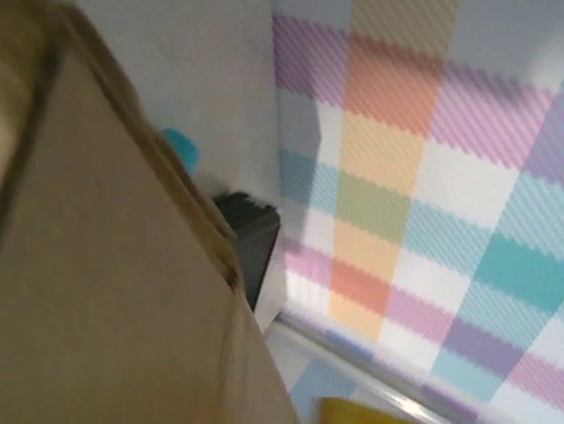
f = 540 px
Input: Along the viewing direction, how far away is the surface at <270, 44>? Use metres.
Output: 0.538 m
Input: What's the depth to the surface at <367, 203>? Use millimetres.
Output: 644 mm
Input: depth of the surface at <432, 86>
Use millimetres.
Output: 486 mm
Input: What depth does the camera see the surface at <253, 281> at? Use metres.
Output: 0.570 m
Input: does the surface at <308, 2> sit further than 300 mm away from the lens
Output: Yes
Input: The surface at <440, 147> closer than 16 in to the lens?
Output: No
